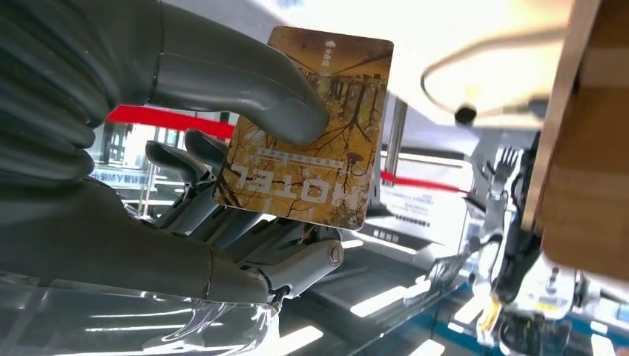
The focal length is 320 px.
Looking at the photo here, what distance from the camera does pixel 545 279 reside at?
1.63m

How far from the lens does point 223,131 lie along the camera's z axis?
38.49 inches

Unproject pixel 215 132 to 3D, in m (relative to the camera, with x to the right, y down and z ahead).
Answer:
(-0.296, -0.152, 0.964)

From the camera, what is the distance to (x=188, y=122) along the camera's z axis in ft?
3.00

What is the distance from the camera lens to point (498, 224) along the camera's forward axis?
1.71 m

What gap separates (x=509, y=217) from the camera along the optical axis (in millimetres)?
1791

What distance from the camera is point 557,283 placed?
5.322 ft

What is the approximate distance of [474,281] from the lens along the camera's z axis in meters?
1.76

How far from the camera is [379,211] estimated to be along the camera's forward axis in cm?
142.3

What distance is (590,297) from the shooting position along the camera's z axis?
5.607 ft
